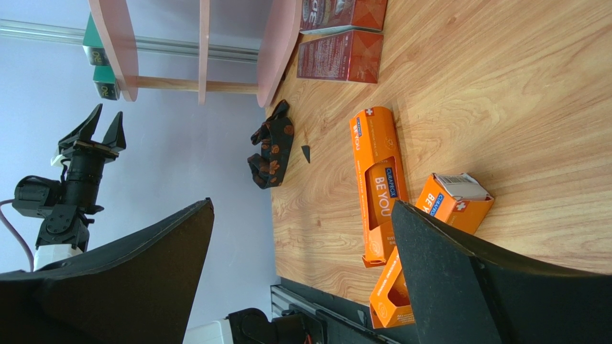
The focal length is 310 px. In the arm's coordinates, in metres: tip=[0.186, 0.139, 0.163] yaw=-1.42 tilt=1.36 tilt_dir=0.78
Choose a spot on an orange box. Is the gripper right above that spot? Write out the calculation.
Orange box: pixel (392, 313)
Spot straight below the gripper: (527, 197)
Error right in the picture ~ -0.100 m
Error up in the picture ~ -0.110 m
Picture right, in the arm's axes = (cos(yaw), sin(yaw)) = (cos(-1.42), sin(-1.42)) = (0.150, -0.989)
Picture up, in the arm's axes = (-sin(yaw), cos(yaw)) = (0.989, 0.150)
Move = error right * picture right + error up * picture up = -0.100 * (0.150, -0.989) + (-0.110) * (0.989, 0.150) = (-0.124, 0.082) m
Goal = tip + move = (0.186, 0.139) + (-0.124, 0.082) = (0.062, 0.221) m
Length of the move = sqrt((-0.124)**2 + 0.082**2) = 0.149 m
Lined up (within 0.02 m)? 0.149 >= 0.02, so no
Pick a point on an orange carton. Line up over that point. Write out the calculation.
Orange carton: pixel (381, 183)
Spot straight below the gripper: (527, 197)
Error right in the picture ~ -0.133 m
Error up in the picture ~ 0.009 m
Picture right, in the arm's axes = (cos(yaw), sin(yaw)) = (cos(-1.42), sin(-1.42)) = (0.150, -0.989)
Picture up, in the arm's axes = (-sin(yaw), cos(yaw)) = (0.989, 0.150)
Move = error right * picture right + error up * picture up = -0.133 * (0.150, -0.989) + 0.009 * (0.989, 0.150) = (-0.011, 0.133) m
Goal = tip + move = (0.186, 0.139) + (-0.011, 0.133) = (0.175, 0.272) m
Length of the move = sqrt((-0.011)**2 + 0.133**2) = 0.133 m
Lined up before moving (within 0.02 m)? 0.133 >= 0.02, so no
